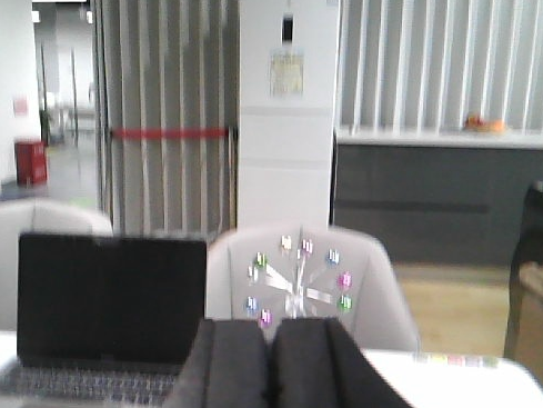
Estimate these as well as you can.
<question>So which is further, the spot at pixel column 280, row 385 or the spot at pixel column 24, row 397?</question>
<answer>Probably the spot at pixel column 24, row 397.</answer>
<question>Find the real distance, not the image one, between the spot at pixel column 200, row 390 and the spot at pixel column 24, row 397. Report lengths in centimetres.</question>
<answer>I'd say 78.1 centimeters.</answer>
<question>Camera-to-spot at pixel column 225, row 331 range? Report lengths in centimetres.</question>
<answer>Its depth is about 11.1 centimeters.</answer>
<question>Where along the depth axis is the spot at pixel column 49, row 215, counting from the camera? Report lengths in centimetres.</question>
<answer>127.0 centimeters, roughly.</answer>
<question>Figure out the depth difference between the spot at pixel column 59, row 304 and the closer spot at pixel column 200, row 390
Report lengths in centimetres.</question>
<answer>Roughly 76.5 centimeters.</answer>
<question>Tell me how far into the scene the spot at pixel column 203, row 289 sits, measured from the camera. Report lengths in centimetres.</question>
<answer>It's 84.1 centimeters away.</answer>
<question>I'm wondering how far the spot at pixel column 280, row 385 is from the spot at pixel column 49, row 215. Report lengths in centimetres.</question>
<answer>Looks like 128.4 centimeters.</answer>
